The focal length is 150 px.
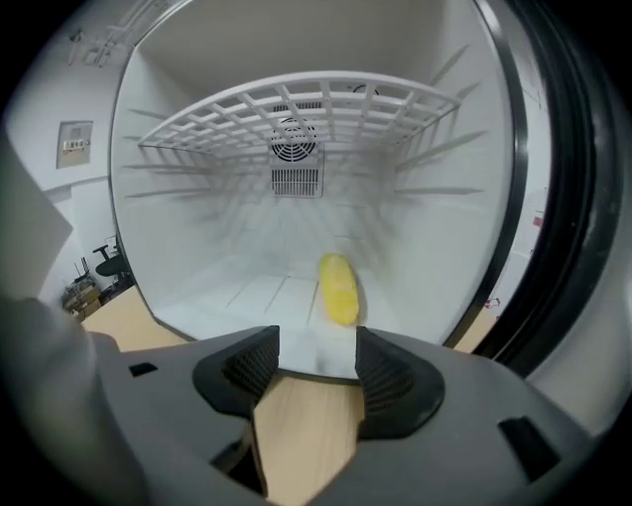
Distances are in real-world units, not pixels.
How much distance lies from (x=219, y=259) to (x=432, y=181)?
39.4cm

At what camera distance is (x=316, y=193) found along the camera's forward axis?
25.9 cm

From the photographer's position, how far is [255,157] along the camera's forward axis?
0.801ft

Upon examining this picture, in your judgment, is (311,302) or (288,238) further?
(288,238)

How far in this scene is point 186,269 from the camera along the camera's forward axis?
0.726ft

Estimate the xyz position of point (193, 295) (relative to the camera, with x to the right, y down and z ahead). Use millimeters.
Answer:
(-213, 73, 214)

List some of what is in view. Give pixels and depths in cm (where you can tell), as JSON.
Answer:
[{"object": "corn", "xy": [338, 288], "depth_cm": 19.5}, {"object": "wire shelf", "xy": [296, 107]}, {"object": "round fan grille", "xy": [294, 159], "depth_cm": 23.3}]

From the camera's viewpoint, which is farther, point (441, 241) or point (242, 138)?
point (242, 138)

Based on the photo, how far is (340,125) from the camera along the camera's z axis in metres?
0.143

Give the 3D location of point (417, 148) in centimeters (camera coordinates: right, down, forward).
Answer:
(11.8, -12.3, 13.4)

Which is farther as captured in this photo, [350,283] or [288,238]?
[288,238]

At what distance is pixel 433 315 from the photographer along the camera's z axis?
10.9 cm

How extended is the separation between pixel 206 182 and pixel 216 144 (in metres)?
0.090

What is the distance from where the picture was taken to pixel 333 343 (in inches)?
6.35

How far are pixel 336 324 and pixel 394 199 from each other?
20.1cm

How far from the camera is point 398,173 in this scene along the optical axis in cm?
18.8

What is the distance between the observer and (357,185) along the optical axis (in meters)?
0.243

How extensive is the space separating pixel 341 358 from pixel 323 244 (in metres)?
0.198
